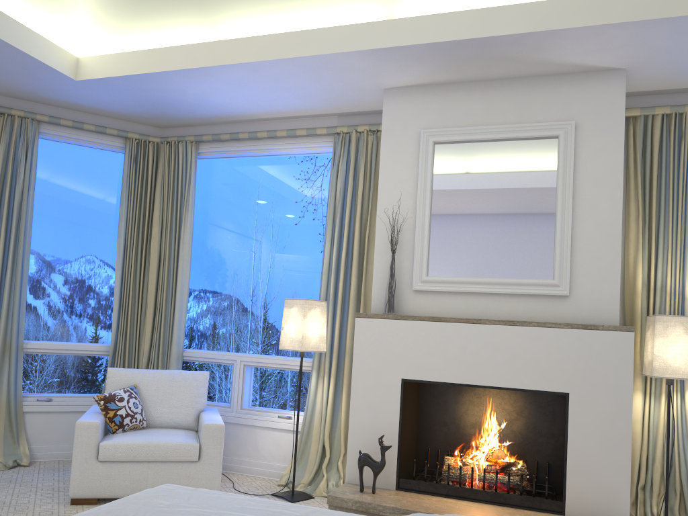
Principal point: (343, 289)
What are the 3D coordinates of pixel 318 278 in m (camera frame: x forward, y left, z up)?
(4.14, 0.18, 0.08)

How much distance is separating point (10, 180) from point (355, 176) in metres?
2.34

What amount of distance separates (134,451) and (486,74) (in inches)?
113

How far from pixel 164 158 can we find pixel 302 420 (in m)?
2.20

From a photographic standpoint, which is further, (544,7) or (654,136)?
(654,136)

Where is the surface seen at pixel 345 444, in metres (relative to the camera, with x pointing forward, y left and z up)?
(3.79, -0.01, -0.98)

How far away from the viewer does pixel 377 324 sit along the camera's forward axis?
11.1ft

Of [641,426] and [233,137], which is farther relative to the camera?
[233,137]

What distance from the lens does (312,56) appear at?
3238 millimetres

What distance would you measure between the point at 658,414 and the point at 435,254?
4.92ft

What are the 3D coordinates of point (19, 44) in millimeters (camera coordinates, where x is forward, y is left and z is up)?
(3370, 1836, 1389)

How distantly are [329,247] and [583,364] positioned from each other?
1.75 metres

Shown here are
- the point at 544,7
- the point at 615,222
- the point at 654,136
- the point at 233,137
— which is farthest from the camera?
the point at 233,137

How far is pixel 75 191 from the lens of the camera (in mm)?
4370

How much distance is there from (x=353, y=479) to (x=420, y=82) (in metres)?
2.32

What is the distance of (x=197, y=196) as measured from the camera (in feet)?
14.9

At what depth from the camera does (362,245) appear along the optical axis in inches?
154

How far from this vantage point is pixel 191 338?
14.6 feet

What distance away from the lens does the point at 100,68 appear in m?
3.71

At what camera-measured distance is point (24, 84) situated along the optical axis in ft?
12.7

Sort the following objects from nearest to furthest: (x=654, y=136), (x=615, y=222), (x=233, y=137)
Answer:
1. (x=615, y=222)
2. (x=654, y=136)
3. (x=233, y=137)

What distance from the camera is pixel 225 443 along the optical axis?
4.18m

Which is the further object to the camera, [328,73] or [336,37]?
[328,73]
